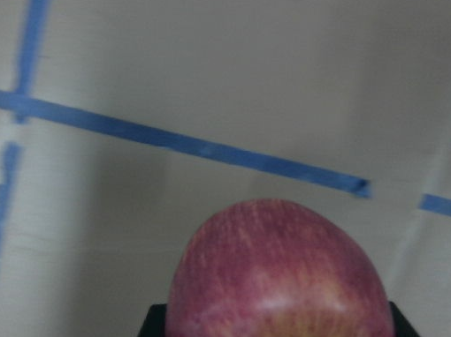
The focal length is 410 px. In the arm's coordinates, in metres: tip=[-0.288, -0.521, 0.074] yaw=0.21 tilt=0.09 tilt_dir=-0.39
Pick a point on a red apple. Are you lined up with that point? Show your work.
Red apple: pixel (278, 300)
Where the gripper would land: (270, 318)
Error right in the picture ≈ -0.002 m
Error up in the picture ≈ 0.024 m
Picture right, in the arm's axes = (cos(yaw), sin(yaw)) = (cos(0.21), sin(0.21)) = (0.978, 0.208)
Picture up, in the arm's axes = (-sin(yaw), cos(yaw)) = (-0.208, 0.978)
Move = error right · picture right + error up · picture up = -0.002 · (0.978, 0.208) + 0.024 · (-0.208, 0.978) = (-0.007, 0.023) m
New position = tip + move = (-0.288, -0.521) + (-0.007, 0.023) = (-0.295, -0.498) m
Length of the move = √((-0.007)² + 0.023²) = 0.024 m
Lined up (within 0.02 m)? 0.024 ≥ 0.02, so no
